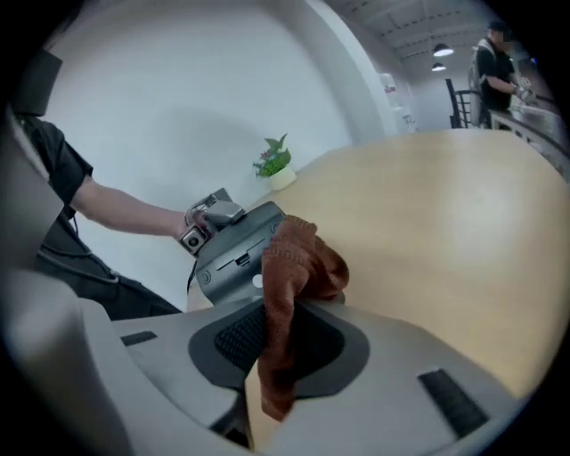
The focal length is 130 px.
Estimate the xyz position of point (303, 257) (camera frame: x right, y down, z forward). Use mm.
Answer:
(14, 24, 103)

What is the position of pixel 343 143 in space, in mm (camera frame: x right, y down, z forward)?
(469, -672, 929)

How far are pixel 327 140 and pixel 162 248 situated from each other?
1.17 metres

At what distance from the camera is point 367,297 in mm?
110

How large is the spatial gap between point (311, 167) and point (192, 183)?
0.58 meters

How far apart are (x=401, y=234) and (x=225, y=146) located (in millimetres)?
710

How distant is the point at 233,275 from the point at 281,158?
53.8cm

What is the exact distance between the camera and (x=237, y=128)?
55.1 cm

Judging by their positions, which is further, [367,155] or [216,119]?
[216,119]

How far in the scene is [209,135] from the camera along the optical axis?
499 mm

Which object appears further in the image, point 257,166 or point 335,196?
point 257,166

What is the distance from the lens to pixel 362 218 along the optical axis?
0.653 ft

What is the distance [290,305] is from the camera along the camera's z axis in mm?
88

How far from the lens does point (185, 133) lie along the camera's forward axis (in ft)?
1.45

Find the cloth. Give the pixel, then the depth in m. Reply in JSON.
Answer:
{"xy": [289, 277], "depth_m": 0.095}

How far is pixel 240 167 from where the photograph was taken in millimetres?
602

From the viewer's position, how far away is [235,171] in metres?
0.59

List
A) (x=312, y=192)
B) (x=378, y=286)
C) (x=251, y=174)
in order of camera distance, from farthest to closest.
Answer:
(x=251, y=174)
(x=312, y=192)
(x=378, y=286)
